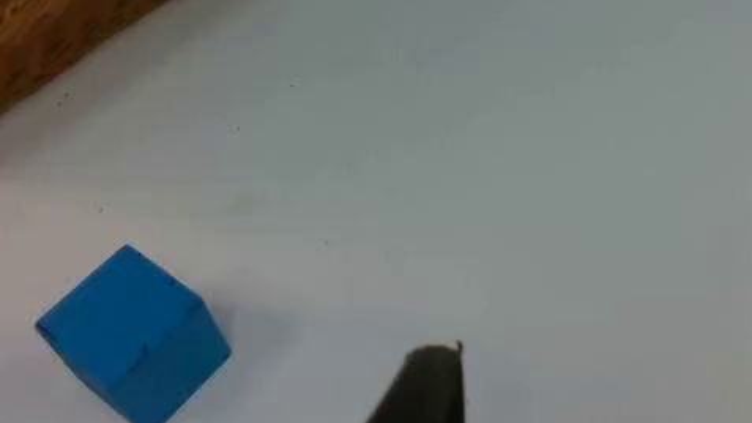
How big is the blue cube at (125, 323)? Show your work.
Real span ≈ 6.7 cm
Opposite edges: (83, 281), (194, 392)
Span in pixels = √((194 − 83)² + (392 − 281)²) = 157 px
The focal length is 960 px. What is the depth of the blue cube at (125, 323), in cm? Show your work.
Depth = focal length × real span / span in pixels = 960 × 6.7 / 157 = 41.0 cm
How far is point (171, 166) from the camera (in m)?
0.511
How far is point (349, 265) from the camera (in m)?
0.465
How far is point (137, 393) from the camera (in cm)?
39.4
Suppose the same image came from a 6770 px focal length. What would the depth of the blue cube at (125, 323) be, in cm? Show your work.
Depth = focal length × real span / span in pixels = 6770 × 6.7 / 157 = 288.9 cm
